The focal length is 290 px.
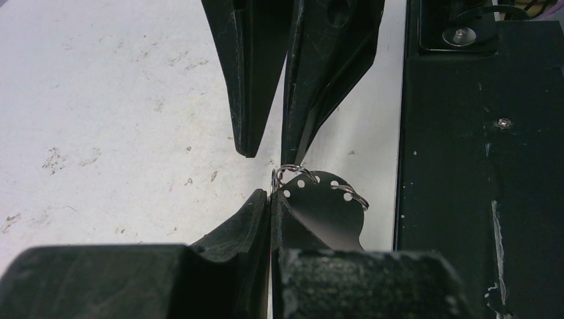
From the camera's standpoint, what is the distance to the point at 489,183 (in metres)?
0.216

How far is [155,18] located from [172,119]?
207 mm

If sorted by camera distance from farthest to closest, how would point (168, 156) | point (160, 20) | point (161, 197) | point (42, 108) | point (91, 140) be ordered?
point (160, 20)
point (42, 108)
point (91, 140)
point (168, 156)
point (161, 197)

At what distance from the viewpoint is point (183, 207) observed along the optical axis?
0.829 ft

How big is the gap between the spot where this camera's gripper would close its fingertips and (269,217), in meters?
0.028

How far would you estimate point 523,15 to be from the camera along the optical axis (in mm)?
287

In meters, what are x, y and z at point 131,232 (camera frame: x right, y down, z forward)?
(-0.130, 0.061, 0.249)

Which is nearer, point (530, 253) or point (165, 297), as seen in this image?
point (165, 297)

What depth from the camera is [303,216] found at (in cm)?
14.2

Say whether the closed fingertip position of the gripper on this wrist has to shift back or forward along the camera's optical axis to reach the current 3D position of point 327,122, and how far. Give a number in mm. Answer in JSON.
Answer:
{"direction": "forward", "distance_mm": 121}

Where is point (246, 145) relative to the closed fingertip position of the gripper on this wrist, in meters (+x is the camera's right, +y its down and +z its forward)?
(-0.013, -0.026, 0.002)

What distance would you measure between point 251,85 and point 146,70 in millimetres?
283

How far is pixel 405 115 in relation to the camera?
0.259m

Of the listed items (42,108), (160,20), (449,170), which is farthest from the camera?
(160,20)

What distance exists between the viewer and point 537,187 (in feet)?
0.681

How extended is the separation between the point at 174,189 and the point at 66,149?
15.4 centimetres

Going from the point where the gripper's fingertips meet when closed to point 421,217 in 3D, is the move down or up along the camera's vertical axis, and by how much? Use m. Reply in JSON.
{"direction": "down", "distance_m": 0.024}

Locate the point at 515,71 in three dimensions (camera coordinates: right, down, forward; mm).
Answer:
(214, -84, 259)

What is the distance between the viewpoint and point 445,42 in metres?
0.284

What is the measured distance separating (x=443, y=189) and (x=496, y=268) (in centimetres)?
6.2

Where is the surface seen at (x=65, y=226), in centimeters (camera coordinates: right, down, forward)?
(-20.0, 5.9, 26.5)

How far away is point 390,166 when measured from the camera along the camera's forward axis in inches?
9.35

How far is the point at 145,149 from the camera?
29.4 cm

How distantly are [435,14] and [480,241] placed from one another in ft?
0.796

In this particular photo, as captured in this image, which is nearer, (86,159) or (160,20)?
(86,159)

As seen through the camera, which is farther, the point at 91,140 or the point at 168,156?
the point at 91,140

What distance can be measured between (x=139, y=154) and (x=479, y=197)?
0.304m
